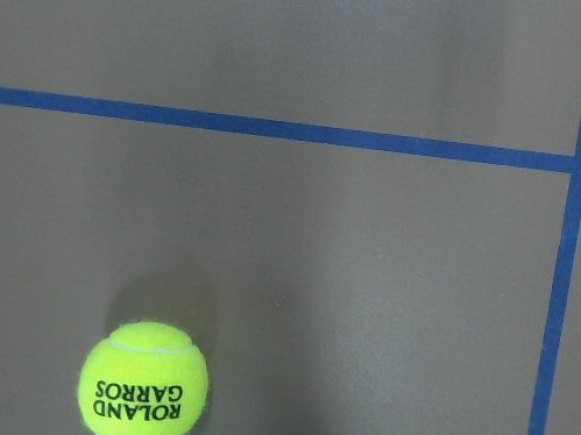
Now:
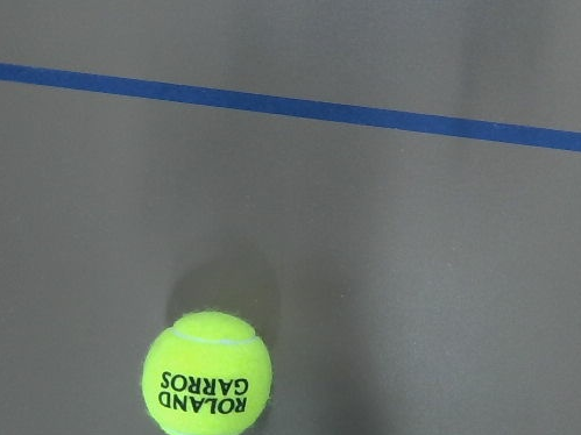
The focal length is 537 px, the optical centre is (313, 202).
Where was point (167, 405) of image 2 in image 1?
[101, 413]
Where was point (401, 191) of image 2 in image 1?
[331, 202]
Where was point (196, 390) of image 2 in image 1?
[130, 397]
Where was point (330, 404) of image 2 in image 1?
[267, 409]
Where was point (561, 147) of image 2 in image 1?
[478, 160]
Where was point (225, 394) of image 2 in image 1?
[159, 401]
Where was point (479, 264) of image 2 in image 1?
[405, 271]
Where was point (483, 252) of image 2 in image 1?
[409, 259]
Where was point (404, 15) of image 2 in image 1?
[331, 37]
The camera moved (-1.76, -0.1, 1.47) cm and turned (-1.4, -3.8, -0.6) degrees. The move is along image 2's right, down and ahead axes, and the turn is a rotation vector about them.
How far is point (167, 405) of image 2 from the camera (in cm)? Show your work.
Match in image 1: (101, 413)
Lens distortion: small
With the camera's turn undone = (101, 413) rotated by (1.4, 3.8, 0.6) degrees = (141, 391)
Parallax in x = 141 - 167 = -26 px
Pixels from centre = 141 - 313 = -172 px
Depth = (focal length × move right - pixels from centre × move ahead) / parallax = (537 × (-1.76) - (-172) × 1.47) / (-26) = (-945.12 - (-252.84)) / (-26) = -692.28 / (-26) = 26.6 cm
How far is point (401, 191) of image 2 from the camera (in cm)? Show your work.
Match in image 1: (331, 202)
Lens distortion: small
With the camera's turn undone = (331, 202) rotated by (1.4, 3.8, 0.6) degrees = (367, 189)
Parallax in x = 367 - 401 = -34 px
Pixels from centre = 367 - 313 = 54 px
Depth = (focal length × move right - pixels from centre × move ahead) / parallax = (537 × (-1.76) - 54 × 1.47) / (-34) = (-945.12 - 79.38) / (-34) = -1024.5 / (-34) = 30.1 cm
